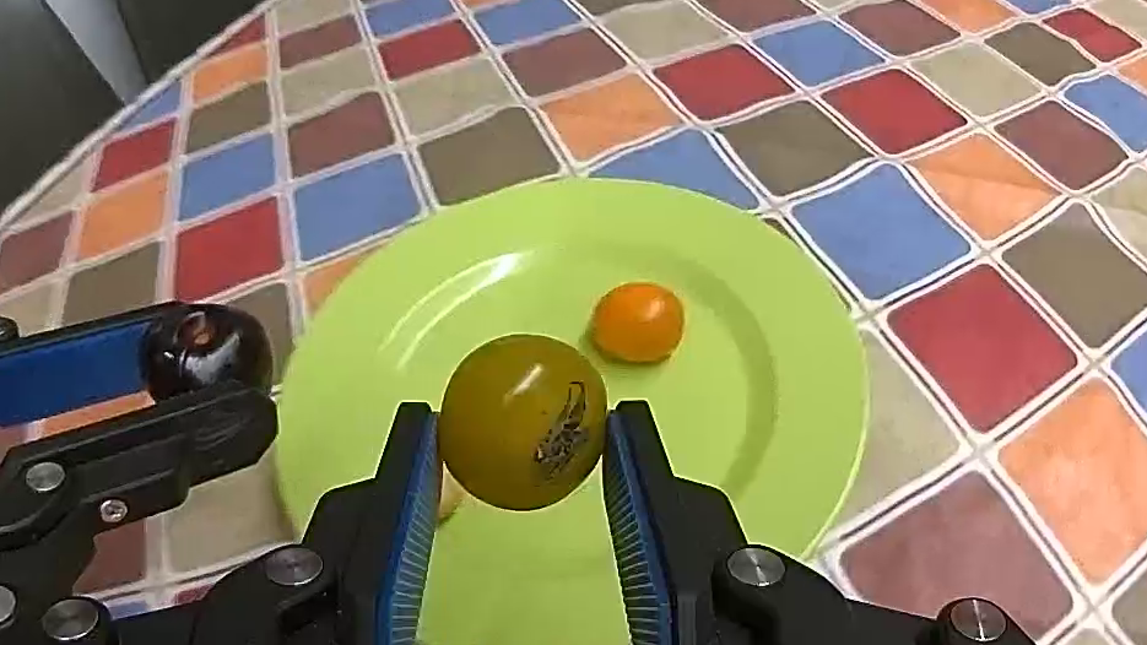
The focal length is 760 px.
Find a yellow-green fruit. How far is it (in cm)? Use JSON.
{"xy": [524, 437], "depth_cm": 11.0}
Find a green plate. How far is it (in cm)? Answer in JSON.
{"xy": [769, 394], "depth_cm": 25.7}
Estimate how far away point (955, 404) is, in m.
0.248
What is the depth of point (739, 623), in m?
0.071
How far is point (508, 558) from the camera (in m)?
0.229
